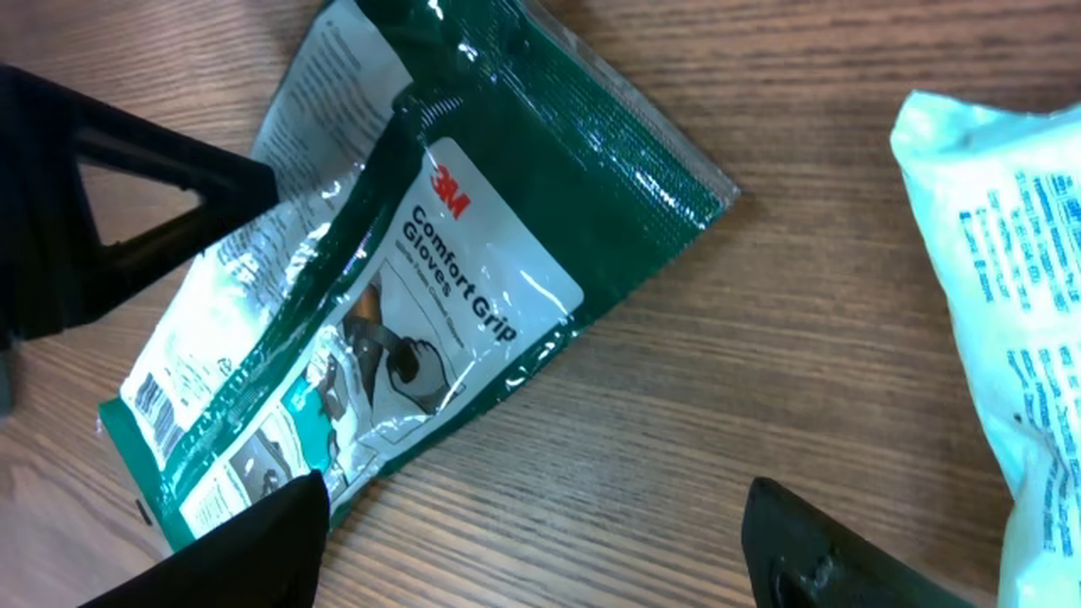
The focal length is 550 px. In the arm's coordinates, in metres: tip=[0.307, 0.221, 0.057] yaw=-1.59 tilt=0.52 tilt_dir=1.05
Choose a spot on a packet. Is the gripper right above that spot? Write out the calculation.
Packet: pixel (369, 314)
Spot straight below the gripper: (646, 385)
Gap right in the picture ~ -0.092 m
Gap up in the picture ~ 0.014 m
Picture right, in the arm's axes = (cos(yaw), sin(yaw)) = (cos(-1.59), sin(-1.59)) = (-0.019, -1.000)
Picture up, in the arm's axes = (-sin(yaw), cos(yaw)) = (1.000, -0.019)
Move = gap right * picture right + gap up * picture up = -0.092 * (-0.019, -1.000) + 0.014 * (1.000, -0.019) = (0.016, 0.092) m
Target = tip + move = (0.307, 0.221) + (0.016, 0.092) = (0.323, 0.313) m
Distance to move = sqrt(0.016**2 + 0.092**2) = 0.093 m
Lined up (within 0.02 m)? 0.093 >= 0.02, so no
